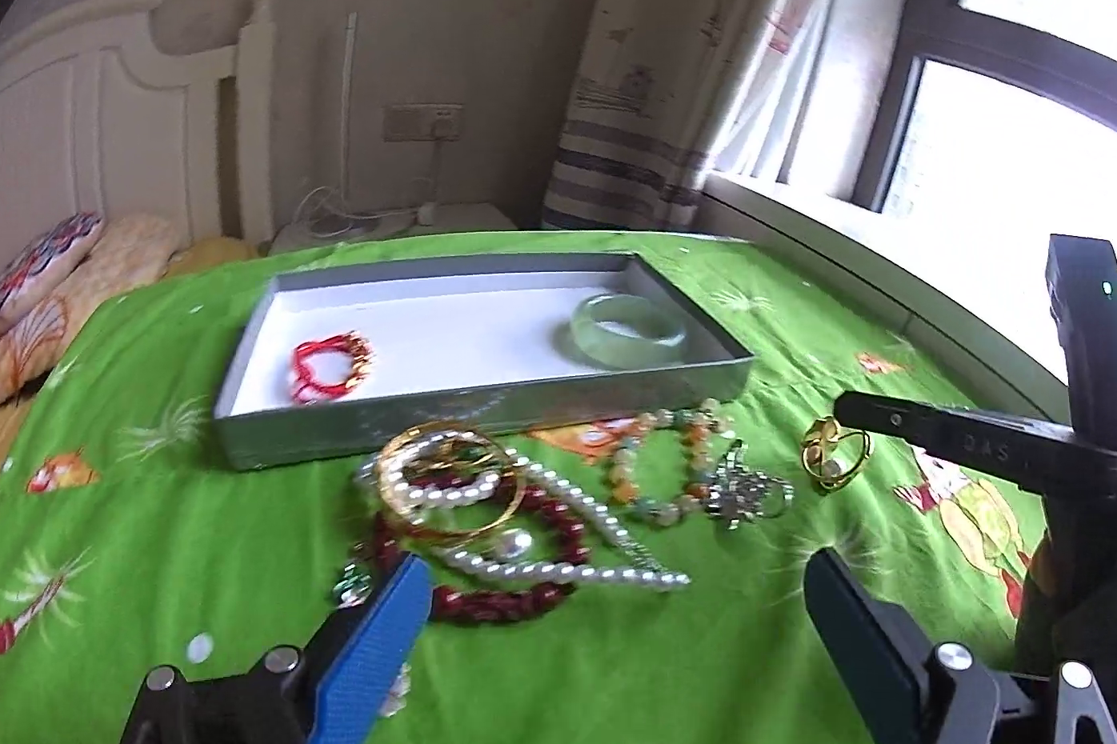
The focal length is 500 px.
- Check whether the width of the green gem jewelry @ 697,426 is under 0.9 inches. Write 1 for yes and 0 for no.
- 0
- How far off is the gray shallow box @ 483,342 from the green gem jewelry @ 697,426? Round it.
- 6 inches
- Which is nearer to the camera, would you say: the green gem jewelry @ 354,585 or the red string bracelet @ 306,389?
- The green gem jewelry
